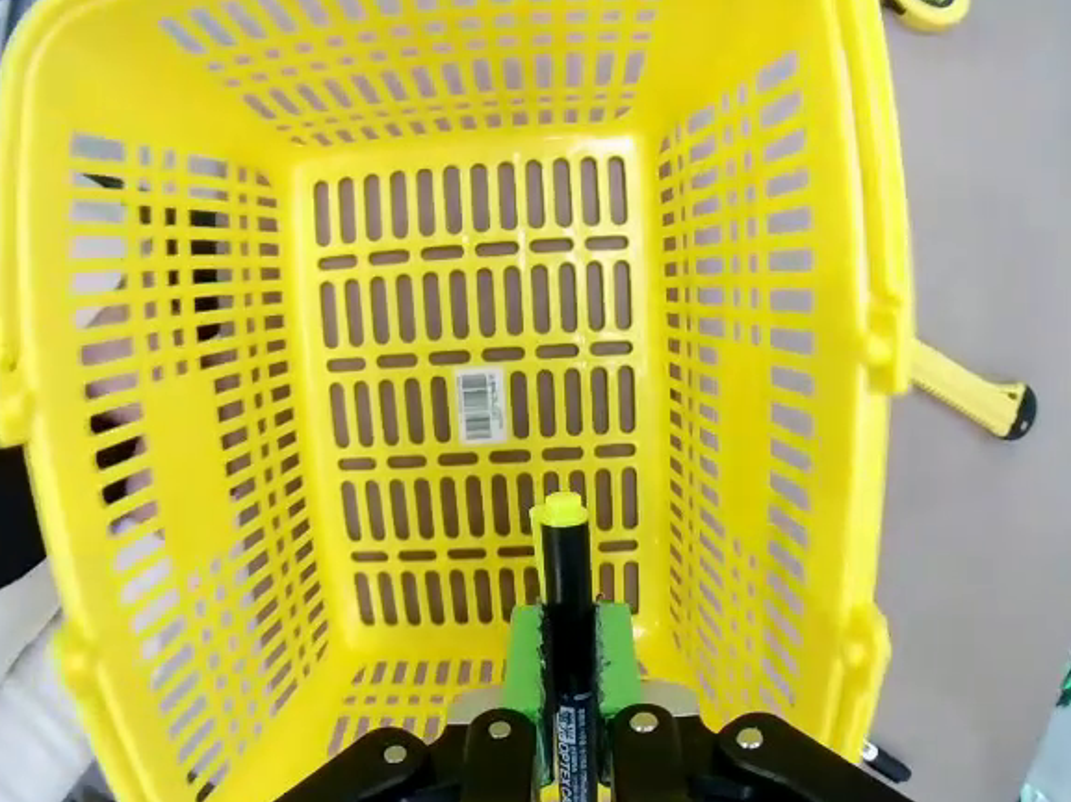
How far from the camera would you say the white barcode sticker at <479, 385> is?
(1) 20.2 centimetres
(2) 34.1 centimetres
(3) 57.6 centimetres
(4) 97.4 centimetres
(2)
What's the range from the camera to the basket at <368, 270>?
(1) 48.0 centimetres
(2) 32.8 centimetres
(2)
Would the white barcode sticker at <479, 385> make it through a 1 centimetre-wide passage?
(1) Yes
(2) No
(2)
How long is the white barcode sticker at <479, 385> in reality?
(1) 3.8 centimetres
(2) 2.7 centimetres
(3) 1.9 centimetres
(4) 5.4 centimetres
(1)
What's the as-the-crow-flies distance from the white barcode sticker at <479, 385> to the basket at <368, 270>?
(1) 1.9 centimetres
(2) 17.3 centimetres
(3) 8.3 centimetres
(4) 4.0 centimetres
(3)
